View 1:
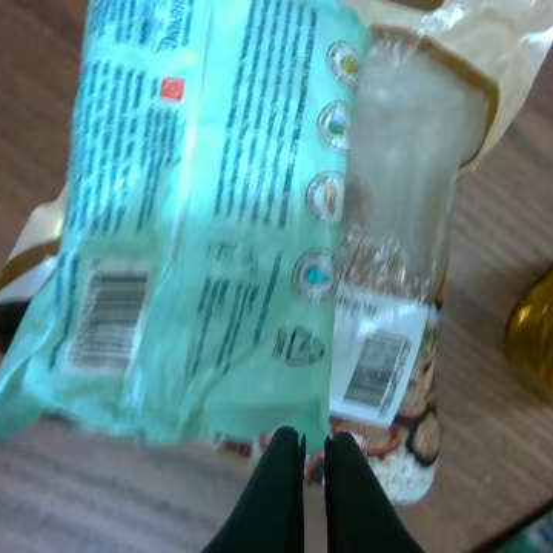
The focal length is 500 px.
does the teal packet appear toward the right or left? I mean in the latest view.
left

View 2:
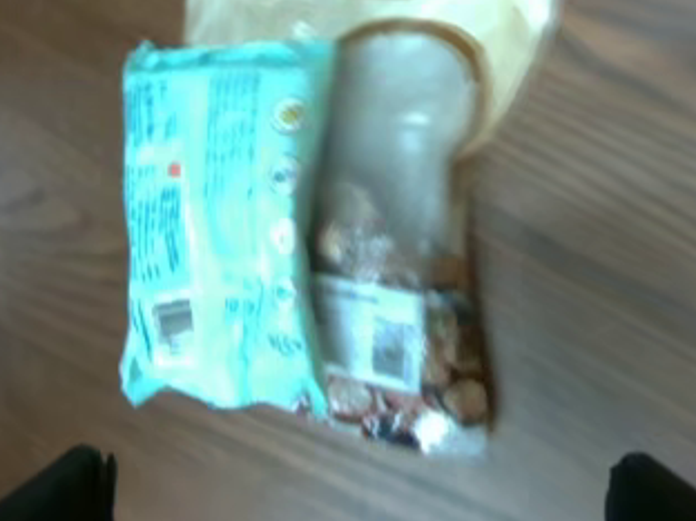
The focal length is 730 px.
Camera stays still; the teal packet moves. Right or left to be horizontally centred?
right

